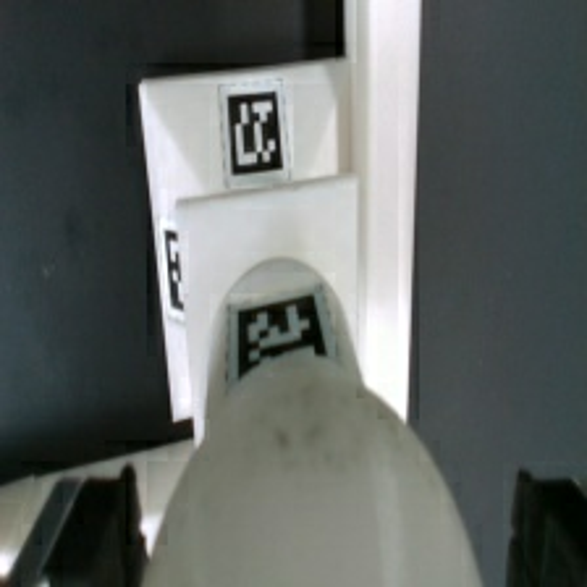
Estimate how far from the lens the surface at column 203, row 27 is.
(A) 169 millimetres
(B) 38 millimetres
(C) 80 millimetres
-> A
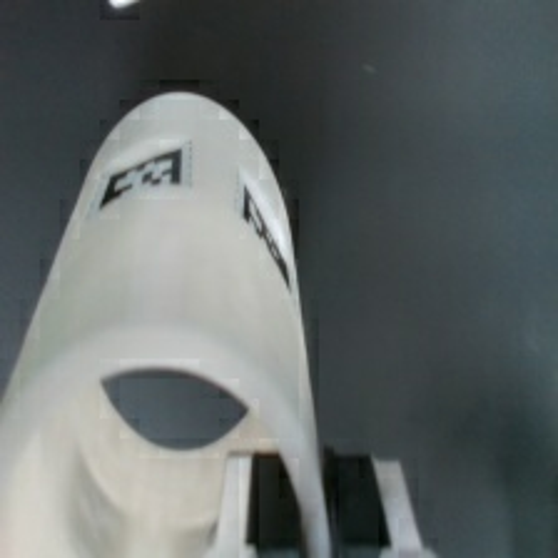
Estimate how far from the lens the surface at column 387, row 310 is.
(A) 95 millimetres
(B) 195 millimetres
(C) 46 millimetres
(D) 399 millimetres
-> B
